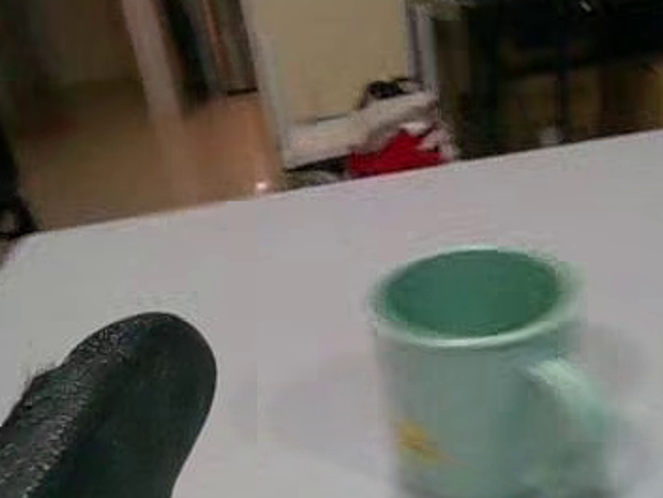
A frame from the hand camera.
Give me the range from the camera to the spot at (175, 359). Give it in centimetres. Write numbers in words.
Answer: nine centimetres
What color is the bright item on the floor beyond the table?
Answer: Red
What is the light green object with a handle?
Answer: A mug
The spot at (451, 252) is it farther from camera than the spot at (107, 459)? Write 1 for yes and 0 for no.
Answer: 1
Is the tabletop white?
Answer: Yes, the tabletop is white.
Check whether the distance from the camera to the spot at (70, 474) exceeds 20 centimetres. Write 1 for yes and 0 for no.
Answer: 0
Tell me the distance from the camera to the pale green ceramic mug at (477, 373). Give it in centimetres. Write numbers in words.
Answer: twenty-seven centimetres
